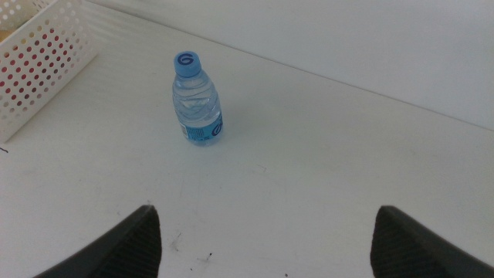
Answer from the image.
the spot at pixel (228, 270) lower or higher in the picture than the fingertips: lower
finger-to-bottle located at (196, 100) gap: 36.2 cm
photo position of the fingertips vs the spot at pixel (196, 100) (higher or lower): lower
